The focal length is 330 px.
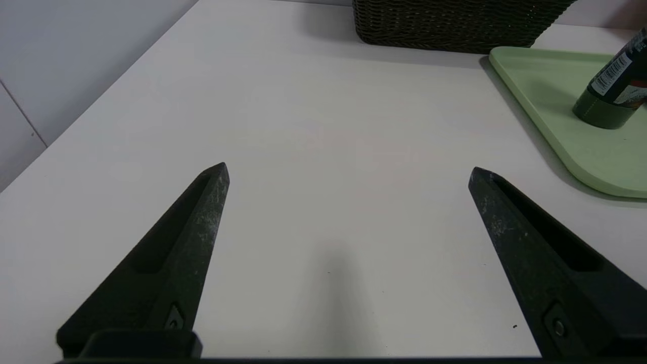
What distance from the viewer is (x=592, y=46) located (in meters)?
0.492

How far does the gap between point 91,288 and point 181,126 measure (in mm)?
155

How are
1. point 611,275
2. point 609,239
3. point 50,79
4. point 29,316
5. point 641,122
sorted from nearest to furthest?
point 611,275 < point 29,316 < point 609,239 < point 50,79 < point 641,122

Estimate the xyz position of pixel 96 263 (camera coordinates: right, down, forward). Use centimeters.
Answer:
(-13.4, 4.7, 19.0)

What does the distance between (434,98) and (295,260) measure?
9.63 inches

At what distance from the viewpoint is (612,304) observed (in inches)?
2.63

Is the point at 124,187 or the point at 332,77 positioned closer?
the point at 124,187

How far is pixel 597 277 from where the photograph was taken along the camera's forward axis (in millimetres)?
73

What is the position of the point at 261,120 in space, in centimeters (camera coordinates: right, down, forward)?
(-5.7, -5.9, 30.1)

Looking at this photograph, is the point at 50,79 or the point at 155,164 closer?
the point at 155,164

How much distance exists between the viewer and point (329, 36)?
1.482 feet

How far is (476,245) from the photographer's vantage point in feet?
0.704

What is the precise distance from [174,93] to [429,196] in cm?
26.4

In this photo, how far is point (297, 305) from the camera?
180mm

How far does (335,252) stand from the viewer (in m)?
0.206

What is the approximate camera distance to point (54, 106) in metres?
0.281

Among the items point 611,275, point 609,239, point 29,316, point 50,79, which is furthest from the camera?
point 50,79

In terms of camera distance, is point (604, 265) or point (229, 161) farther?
point (229, 161)

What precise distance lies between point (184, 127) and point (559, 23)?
640 millimetres

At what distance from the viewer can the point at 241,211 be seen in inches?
8.85

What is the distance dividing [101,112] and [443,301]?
1.061ft

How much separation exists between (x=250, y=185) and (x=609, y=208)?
274 millimetres

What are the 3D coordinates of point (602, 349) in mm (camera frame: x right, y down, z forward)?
(56, 33, 64)
